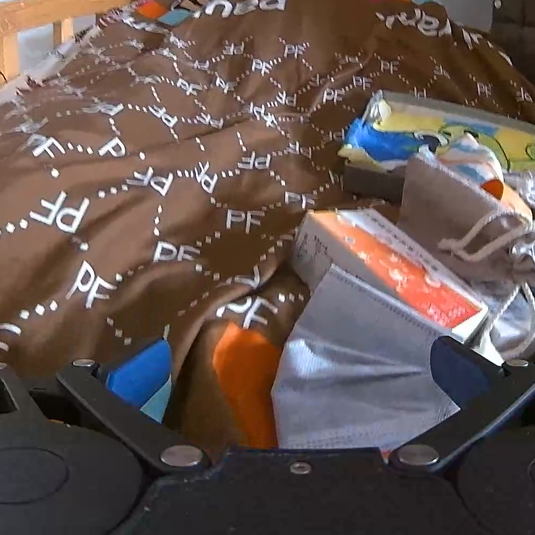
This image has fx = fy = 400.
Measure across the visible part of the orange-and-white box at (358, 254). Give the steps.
Real span ≈ 12.5 cm
Endpoints: (297, 234), (467, 290)
Apparent span = √((467 - 297)² + (290 - 234)²) = 179 px
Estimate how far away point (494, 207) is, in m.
0.269
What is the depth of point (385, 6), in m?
0.706
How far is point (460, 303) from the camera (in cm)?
24.2
